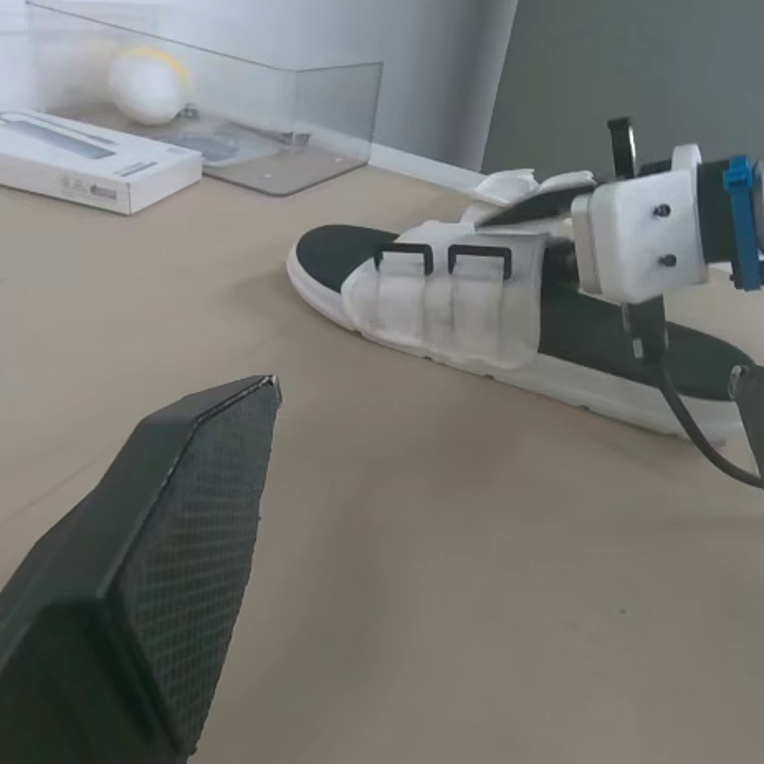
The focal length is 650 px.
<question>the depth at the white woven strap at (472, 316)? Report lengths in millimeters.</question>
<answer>~320 millimeters</answer>
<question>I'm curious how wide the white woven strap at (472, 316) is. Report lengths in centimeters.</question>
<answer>~6.9 centimeters</answer>
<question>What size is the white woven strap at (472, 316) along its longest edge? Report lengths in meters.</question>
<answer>~0.100 meters</answer>
